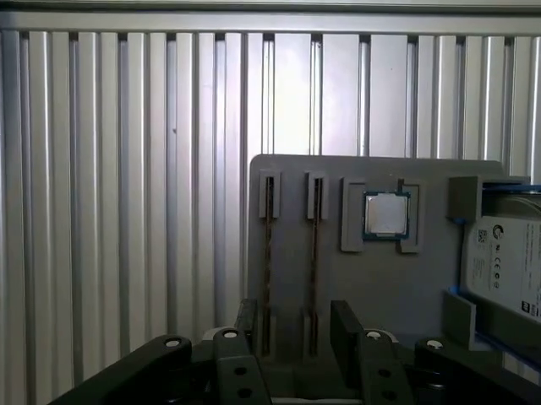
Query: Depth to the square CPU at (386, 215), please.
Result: 256 millimetres
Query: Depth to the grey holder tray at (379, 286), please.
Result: 270 millimetres
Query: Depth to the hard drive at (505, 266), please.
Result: 217 millimetres
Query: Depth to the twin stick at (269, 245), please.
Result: 266 millimetres
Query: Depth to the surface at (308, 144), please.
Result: 273 millimetres
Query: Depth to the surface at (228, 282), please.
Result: 277 millimetres
